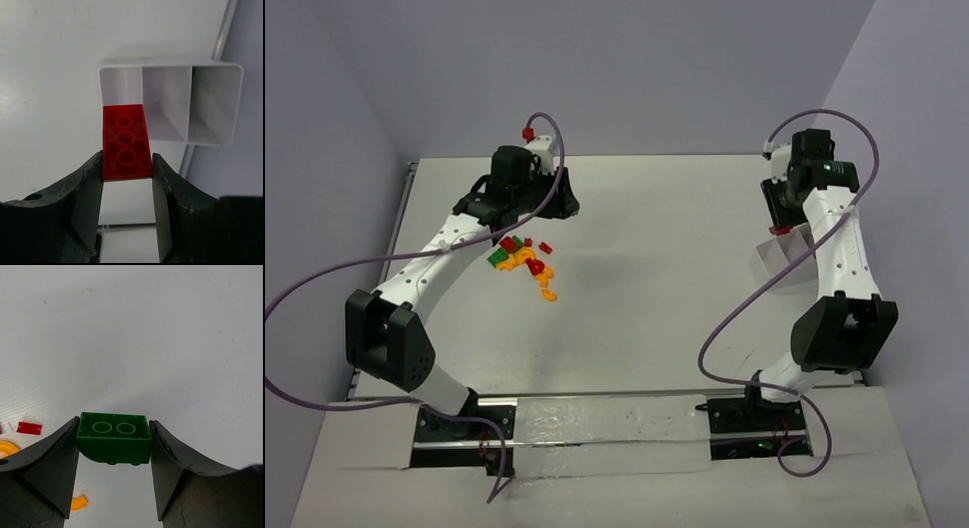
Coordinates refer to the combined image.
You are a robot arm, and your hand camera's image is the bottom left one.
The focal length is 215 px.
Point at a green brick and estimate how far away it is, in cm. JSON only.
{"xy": [114, 436], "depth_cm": 14.3}
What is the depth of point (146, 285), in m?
0.409
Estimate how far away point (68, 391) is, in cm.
35.0
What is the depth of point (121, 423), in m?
0.147
